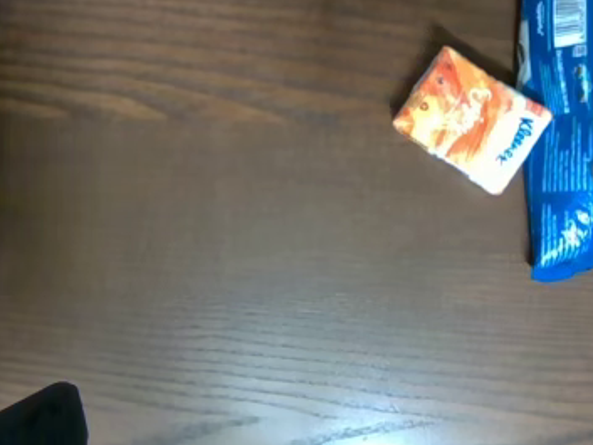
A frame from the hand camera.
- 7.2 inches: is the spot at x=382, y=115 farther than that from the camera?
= yes
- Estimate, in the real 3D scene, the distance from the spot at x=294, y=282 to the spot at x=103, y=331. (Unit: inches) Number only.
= 4.8
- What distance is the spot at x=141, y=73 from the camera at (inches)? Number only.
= 13.4
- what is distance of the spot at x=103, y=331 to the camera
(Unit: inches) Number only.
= 13.6
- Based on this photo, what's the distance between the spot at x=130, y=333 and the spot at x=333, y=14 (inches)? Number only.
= 9.1
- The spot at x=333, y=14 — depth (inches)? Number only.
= 12.9
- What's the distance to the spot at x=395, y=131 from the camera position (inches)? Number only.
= 12.8
